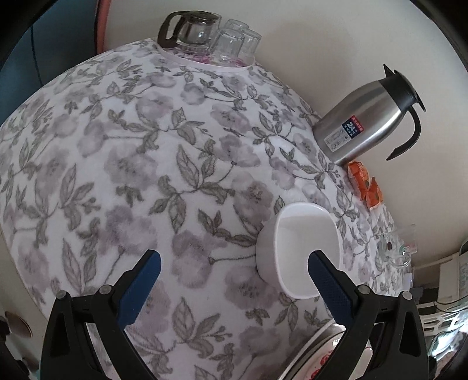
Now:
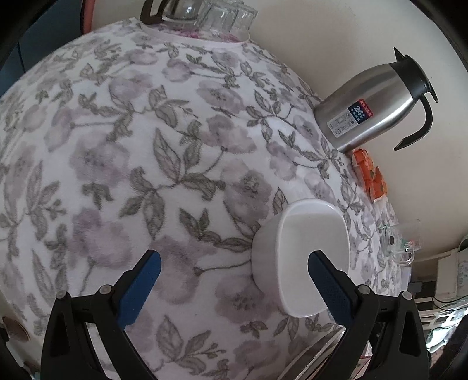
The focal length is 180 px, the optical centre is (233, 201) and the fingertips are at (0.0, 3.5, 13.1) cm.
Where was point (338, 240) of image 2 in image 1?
[329, 238]
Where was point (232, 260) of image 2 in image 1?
[240, 253]
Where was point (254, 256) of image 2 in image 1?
[257, 251]
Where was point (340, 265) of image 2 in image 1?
[337, 265]
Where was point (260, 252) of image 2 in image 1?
[263, 248]
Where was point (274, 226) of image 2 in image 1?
[272, 224]
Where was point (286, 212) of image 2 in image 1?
[281, 213]
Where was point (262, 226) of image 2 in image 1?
[265, 226]
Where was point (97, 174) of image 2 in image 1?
[129, 179]
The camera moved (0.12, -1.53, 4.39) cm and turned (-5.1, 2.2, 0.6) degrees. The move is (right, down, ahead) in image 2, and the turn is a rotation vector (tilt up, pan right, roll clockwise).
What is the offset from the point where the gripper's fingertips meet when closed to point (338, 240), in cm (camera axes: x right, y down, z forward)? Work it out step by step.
Same point in image 1: (329, 238)
Lens distortion: significant, but it mostly cancels in the depth
Without the rotation = (329, 238) rotated by (5.1, -2.2, -0.6) degrees = (319, 220)
Shift in y = 220 − 240 = -20 px
Pixels from centre = 220 − 201 = 19 px
Depth = (focal length × move down − pixels from centre × move ahead) / shift = (180 × (-1.53) − 19 × 4.39) / (-20) = (-275.4 − 83.41) / (-20) = -358.81 / (-20) = 17.9 cm
Right of the camera ≈ 12.2 cm
Down from the camera ≈ 4.6 cm
From the fingertips = (right, down, depth) − fingertips = (12.2, 4.6, 17.9) − (0.0, 3.5, 13.1) = (12.2, 1.1, 4.8) cm
Between the fingers? no
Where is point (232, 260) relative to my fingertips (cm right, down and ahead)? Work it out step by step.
Same point in image 1: (240, 253)
Lens distortion: small
Without the rotation = (240, 253) rotated by (5.1, -2.2, -0.6) degrees = (233, 236)
Shift in y = 236 − 260 = -24 px
Pixels from centre = 236 − 201 = 35 px
Depth = (focal length × move down − pixels from centre × move ahead) / shift = (180 × (-1.53) − 35 × 4.39) / (-24) = (-275.4 − 153.65) / (-24) = -429.05 / (-24) = 17.9 cm
Right of the camera ≈ -0.1 cm
Down from the camera ≈ 6.1 cm
From the fingertips = (right, down, depth) − fingertips = (-0.1, 6.1, 17.9) − (0.0, 3.5, 13.1) = (-0.1, 2.6, 4.8) cm
Between the fingers? no
